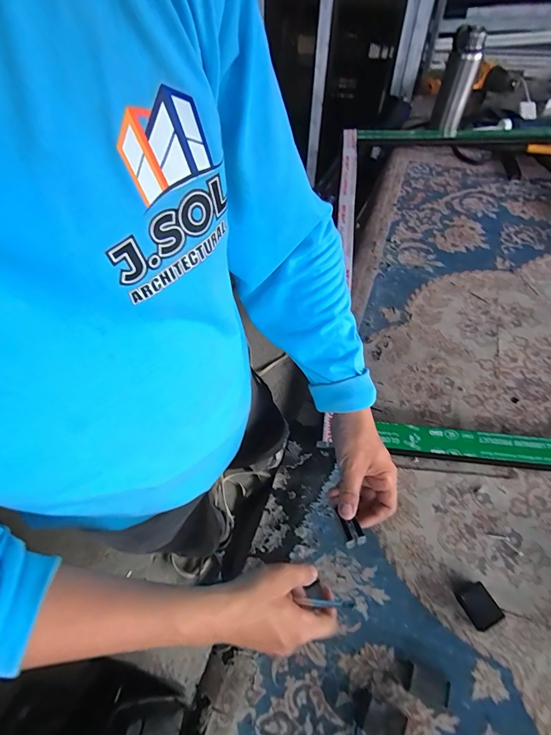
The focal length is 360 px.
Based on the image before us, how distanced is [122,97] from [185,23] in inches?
1.88

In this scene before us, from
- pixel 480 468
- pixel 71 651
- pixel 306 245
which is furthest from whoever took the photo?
pixel 480 468

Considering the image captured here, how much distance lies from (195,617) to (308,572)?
0.124 meters

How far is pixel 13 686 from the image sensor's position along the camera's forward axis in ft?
3.294

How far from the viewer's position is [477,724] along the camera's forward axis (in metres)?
0.393

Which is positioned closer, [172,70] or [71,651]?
[172,70]

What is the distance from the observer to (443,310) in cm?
72.0

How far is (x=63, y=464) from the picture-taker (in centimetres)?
24.1

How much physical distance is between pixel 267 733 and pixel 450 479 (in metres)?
0.383

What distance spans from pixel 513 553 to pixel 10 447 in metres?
0.580

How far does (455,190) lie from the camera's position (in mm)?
962

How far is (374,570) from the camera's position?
474 mm

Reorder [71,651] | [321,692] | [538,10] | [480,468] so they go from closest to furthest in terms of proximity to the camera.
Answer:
[71,651] → [321,692] → [480,468] → [538,10]

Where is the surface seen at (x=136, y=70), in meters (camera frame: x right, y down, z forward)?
(-0.066, -0.142, 0.172)

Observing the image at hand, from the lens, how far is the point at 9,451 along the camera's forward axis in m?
0.210

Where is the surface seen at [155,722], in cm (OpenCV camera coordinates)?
(-23.7, 70.3, 71.1)

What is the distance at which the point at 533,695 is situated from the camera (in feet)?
1.322

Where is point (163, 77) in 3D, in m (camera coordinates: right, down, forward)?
(-0.056, -0.145, 0.180)

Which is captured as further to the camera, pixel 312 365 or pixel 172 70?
pixel 312 365

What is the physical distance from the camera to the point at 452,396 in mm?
613

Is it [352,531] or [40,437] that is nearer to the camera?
[40,437]

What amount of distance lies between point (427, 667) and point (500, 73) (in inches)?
64.19

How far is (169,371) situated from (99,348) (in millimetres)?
62
